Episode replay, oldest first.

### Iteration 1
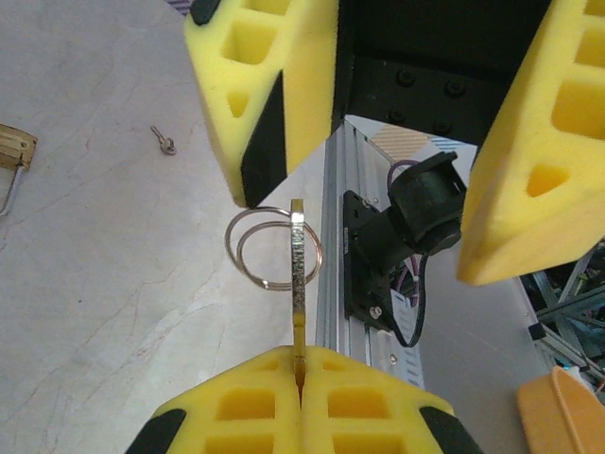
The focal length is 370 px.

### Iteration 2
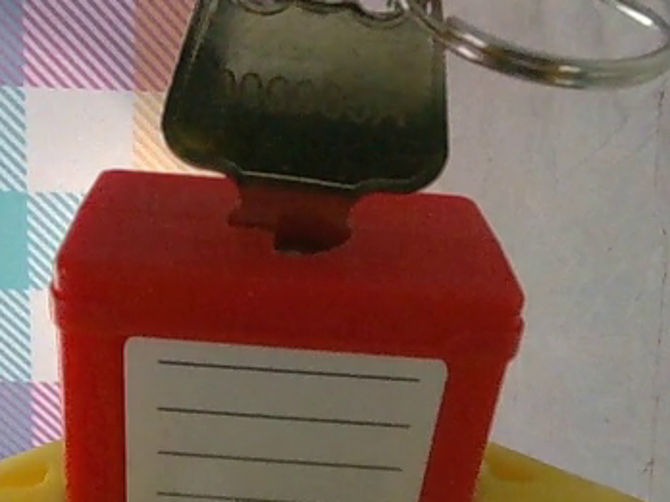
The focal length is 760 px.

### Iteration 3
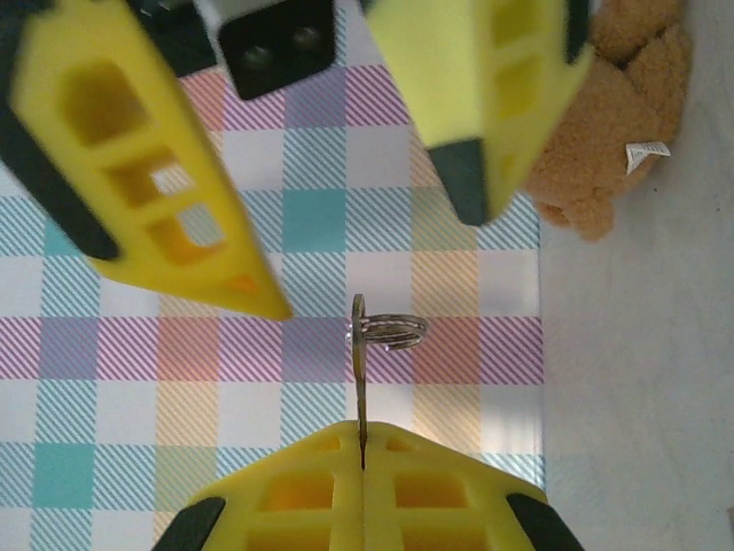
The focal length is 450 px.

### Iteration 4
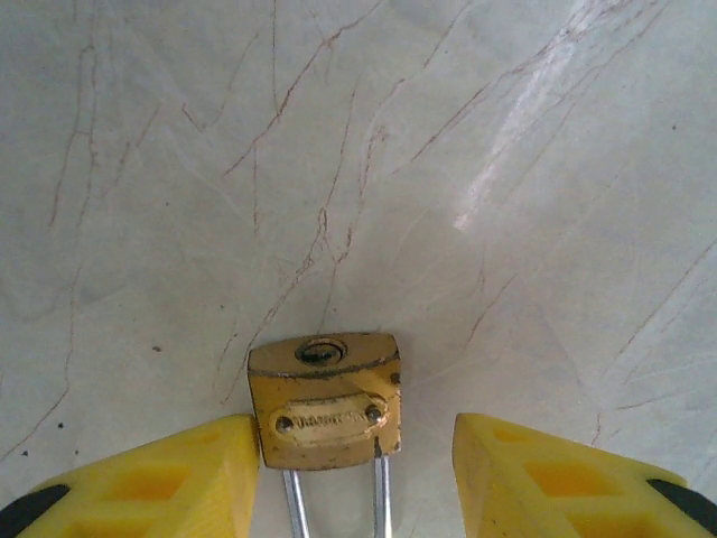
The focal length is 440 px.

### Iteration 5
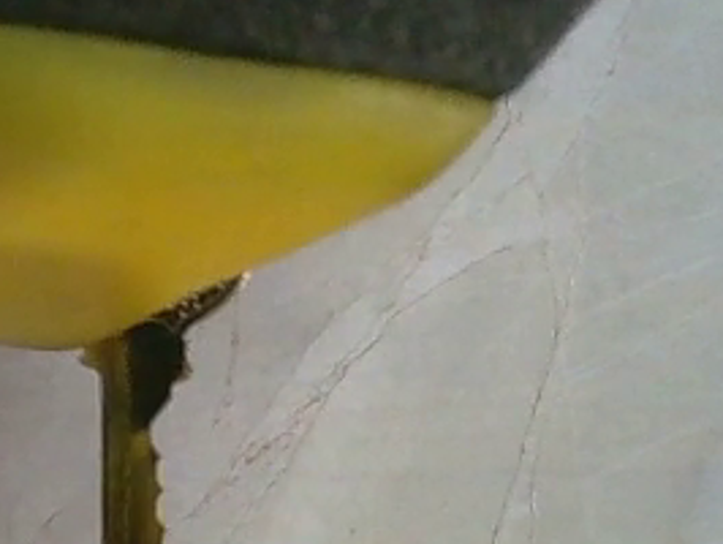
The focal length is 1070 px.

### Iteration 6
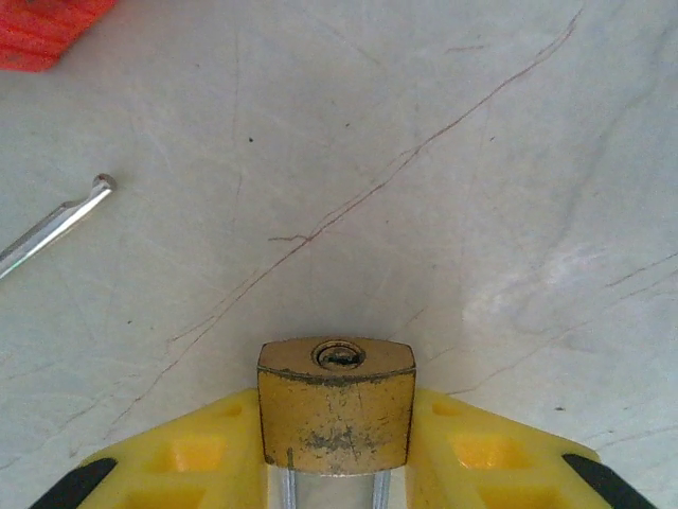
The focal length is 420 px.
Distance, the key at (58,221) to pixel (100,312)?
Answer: 2.0 cm
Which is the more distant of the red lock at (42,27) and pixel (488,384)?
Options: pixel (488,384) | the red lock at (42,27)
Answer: pixel (488,384)
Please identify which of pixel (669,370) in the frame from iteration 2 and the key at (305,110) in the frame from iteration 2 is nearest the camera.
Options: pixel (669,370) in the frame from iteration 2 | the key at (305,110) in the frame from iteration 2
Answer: the key at (305,110) in the frame from iteration 2
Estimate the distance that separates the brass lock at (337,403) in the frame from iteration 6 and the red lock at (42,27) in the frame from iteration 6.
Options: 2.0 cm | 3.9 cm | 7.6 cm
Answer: 7.6 cm
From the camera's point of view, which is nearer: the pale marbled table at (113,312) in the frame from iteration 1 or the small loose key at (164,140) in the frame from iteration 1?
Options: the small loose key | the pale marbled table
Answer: the pale marbled table
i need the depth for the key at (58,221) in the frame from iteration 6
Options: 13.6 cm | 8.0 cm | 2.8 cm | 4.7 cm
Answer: 8.0 cm
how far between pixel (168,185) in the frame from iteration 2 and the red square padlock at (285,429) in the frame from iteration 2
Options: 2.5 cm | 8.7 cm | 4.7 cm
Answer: 2.5 cm
